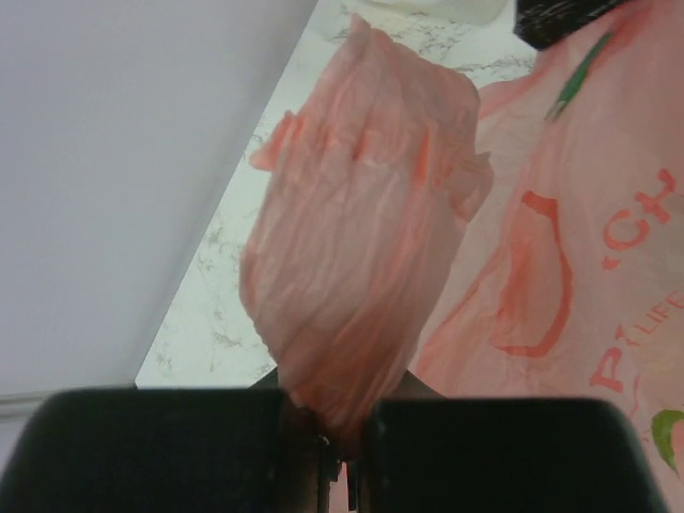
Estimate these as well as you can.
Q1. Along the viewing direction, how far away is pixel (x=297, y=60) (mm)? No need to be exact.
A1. 566 mm.

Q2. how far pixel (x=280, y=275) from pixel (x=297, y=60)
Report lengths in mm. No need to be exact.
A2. 561 mm.

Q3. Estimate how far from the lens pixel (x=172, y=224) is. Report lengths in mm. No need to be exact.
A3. 632 mm.

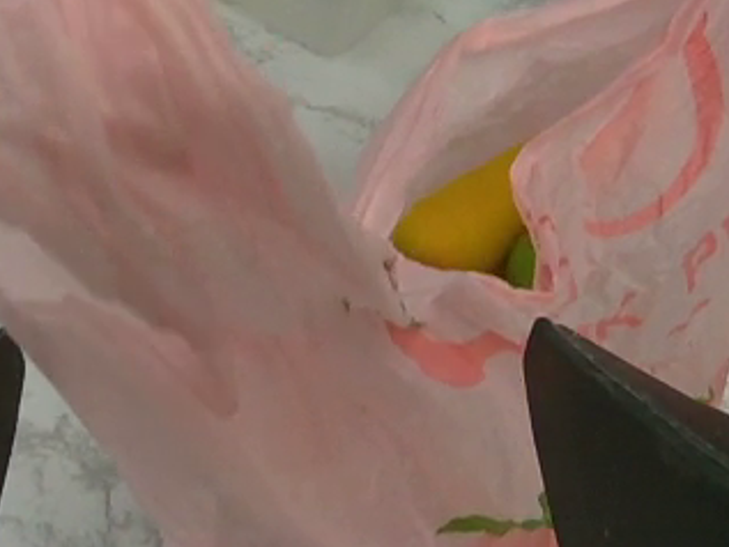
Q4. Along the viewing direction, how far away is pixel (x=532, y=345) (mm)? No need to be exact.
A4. 155 mm.

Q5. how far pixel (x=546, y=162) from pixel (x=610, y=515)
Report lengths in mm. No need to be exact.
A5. 128 mm.

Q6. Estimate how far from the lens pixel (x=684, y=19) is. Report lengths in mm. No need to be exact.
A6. 260 mm.

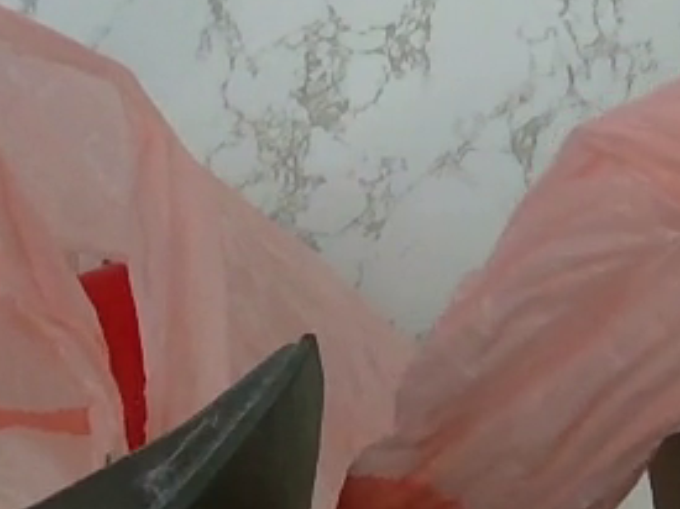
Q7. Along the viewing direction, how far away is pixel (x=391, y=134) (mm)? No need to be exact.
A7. 453 mm.

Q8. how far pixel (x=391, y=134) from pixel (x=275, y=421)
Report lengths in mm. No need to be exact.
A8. 341 mm.

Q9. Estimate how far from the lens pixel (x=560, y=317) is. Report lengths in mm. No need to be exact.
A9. 112 mm.

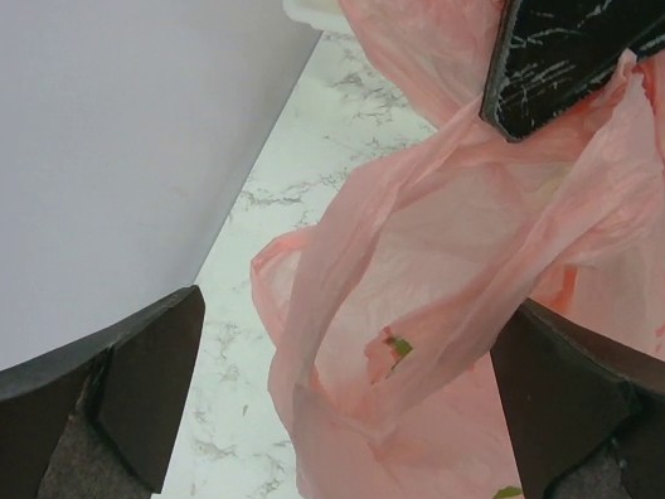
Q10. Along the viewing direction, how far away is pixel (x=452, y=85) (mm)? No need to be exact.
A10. 122 mm.

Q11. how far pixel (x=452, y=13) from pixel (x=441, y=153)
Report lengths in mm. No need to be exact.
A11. 33 mm.

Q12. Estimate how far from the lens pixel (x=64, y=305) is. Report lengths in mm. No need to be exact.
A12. 549 mm.

